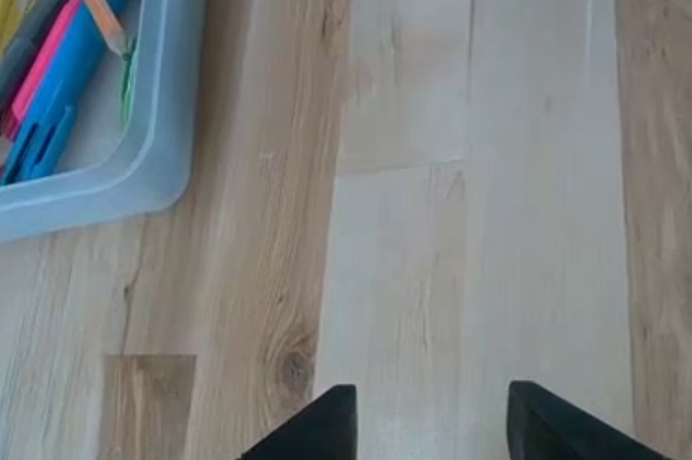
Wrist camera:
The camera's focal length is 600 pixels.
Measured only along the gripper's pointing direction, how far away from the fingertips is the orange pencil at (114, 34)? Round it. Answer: 0.16 metres
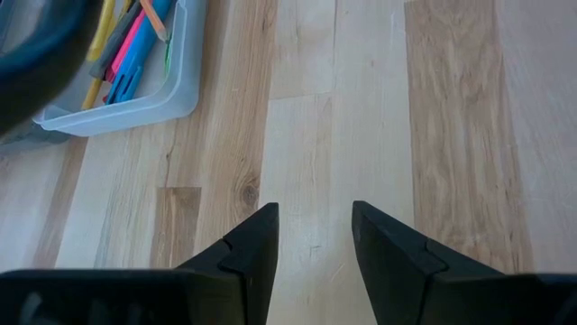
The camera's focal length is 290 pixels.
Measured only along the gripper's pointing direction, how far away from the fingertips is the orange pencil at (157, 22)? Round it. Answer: 0.16 metres
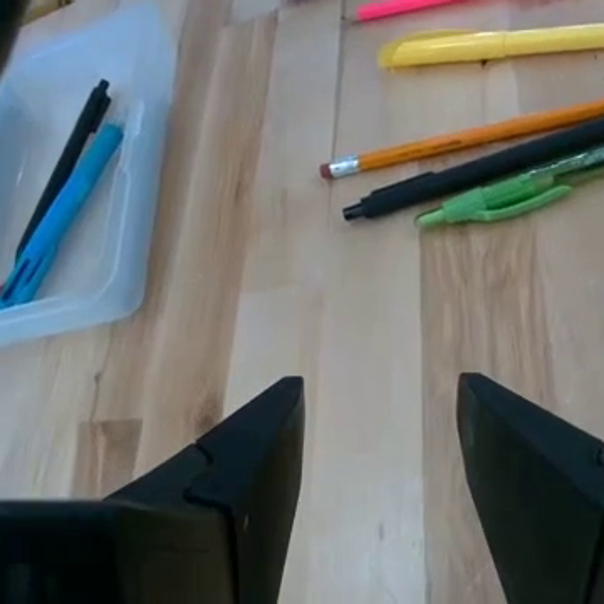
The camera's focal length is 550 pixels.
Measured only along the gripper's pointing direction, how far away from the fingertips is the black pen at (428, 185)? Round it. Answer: 0.14 metres
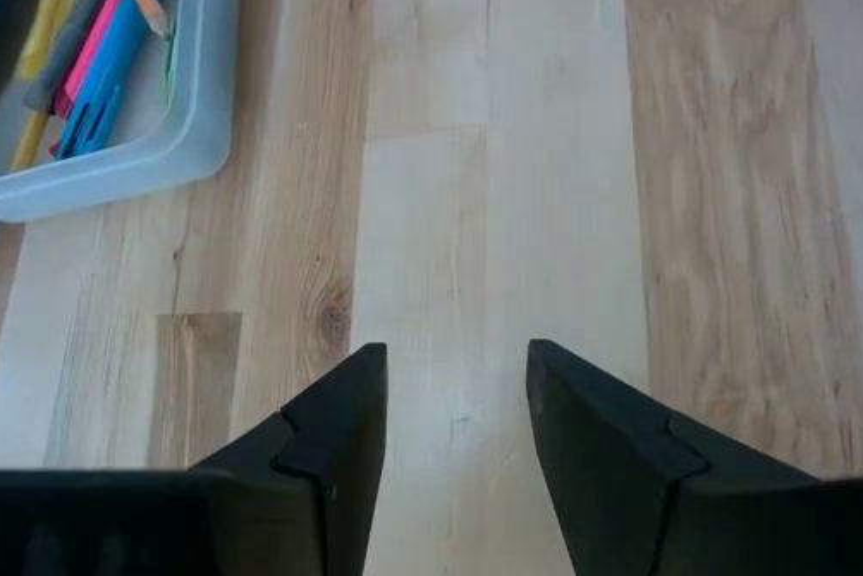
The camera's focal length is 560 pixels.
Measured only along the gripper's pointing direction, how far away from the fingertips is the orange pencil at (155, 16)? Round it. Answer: 0.16 metres
